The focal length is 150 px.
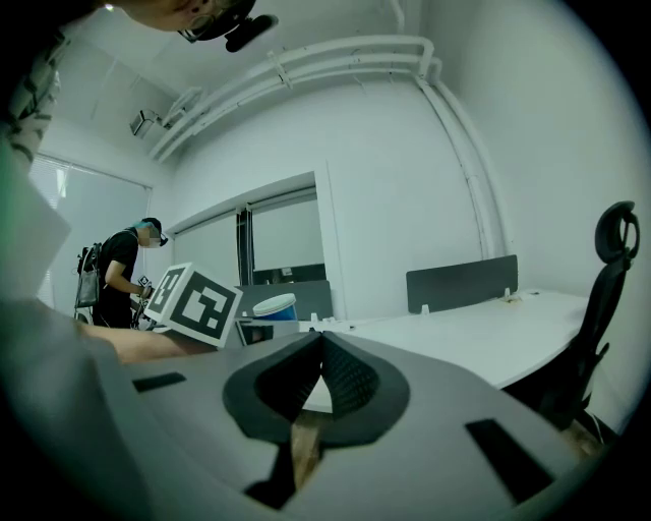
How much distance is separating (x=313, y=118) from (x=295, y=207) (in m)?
0.802

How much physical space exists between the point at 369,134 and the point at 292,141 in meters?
0.614

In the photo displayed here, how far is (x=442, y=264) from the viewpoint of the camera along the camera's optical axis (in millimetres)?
816

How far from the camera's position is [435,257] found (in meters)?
0.828

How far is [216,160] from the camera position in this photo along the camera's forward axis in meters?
1.290

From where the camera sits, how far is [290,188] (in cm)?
118.4

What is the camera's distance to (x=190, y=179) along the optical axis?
138.8 centimetres

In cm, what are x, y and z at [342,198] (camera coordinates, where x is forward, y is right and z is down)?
(97.0, 11.5, -39.1)

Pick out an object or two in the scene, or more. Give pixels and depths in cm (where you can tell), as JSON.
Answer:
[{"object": "cups", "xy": [273, 305], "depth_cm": 22.8}, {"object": "office chair", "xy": [599, 305]}]

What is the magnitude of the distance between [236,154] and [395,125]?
1429 mm

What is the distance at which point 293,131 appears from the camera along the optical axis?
3.557 ft

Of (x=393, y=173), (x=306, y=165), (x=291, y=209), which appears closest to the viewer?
(x=393, y=173)

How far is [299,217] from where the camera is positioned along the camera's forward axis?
122.5cm

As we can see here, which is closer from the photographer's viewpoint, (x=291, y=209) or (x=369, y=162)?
(x=369, y=162)

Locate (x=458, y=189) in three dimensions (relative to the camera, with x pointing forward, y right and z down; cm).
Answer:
(79.5, 89.6, -46.2)

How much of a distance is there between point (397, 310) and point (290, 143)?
1467 mm

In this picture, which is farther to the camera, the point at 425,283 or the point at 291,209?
the point at 291,209

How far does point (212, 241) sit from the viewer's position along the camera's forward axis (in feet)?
4.552
